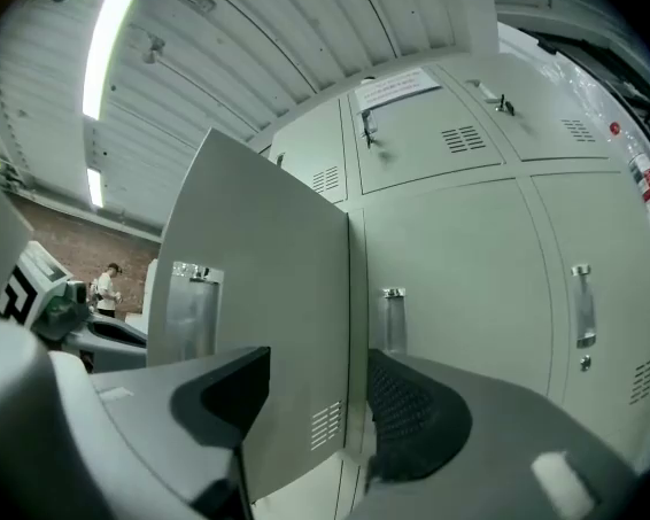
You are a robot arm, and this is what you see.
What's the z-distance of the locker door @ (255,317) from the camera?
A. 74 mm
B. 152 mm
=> B.
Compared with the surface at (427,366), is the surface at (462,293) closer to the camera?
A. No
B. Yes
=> A.
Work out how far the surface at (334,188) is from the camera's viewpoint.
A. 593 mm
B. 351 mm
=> B.
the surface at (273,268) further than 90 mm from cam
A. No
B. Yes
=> B.
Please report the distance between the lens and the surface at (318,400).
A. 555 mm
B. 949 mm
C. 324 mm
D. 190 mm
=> D.
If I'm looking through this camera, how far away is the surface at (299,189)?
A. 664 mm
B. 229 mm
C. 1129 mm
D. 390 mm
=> B.
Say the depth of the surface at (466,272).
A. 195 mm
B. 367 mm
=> A.
